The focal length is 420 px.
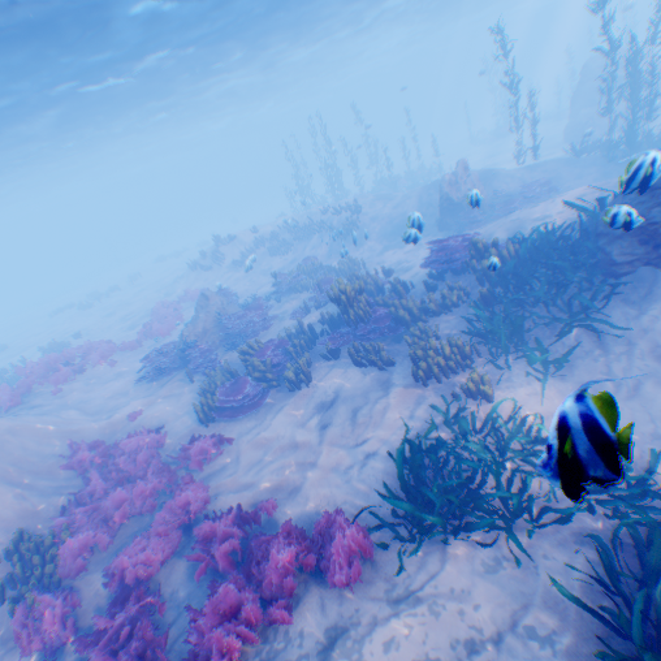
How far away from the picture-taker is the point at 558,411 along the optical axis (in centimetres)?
163

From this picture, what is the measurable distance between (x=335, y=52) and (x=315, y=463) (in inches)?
1820

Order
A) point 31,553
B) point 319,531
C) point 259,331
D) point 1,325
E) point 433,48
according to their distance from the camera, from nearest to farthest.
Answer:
point 319,531, point 31,553, point 259,331, point 1,325, point 433,48

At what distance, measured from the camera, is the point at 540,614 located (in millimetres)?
4740

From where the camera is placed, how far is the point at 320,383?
1154cm

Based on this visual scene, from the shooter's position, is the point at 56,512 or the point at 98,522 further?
the point at 56,512

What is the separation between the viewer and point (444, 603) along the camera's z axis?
202 inches

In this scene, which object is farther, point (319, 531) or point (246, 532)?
point (246, 532)

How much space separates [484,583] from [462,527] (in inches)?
36.5

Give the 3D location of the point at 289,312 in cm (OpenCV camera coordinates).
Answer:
(-179, -66, 1784)

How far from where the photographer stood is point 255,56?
32.8 metres

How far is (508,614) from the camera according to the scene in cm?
481

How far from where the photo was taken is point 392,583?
18.3 feet

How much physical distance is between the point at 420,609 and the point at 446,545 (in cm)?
120

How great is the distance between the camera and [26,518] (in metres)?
8.82

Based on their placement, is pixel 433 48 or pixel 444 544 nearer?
pixel 444 544

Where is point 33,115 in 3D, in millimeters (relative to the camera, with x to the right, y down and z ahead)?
(-17815, -12729, 25193)

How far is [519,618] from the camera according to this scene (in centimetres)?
474

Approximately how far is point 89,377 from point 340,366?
11.5 metres

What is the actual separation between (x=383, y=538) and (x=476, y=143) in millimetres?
45813

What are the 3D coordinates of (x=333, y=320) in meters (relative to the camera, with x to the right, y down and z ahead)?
(0.08, -0.25, 13.80)

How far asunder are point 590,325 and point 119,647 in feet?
32.3

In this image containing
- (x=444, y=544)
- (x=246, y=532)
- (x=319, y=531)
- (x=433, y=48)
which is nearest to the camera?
(x=444, y=544)
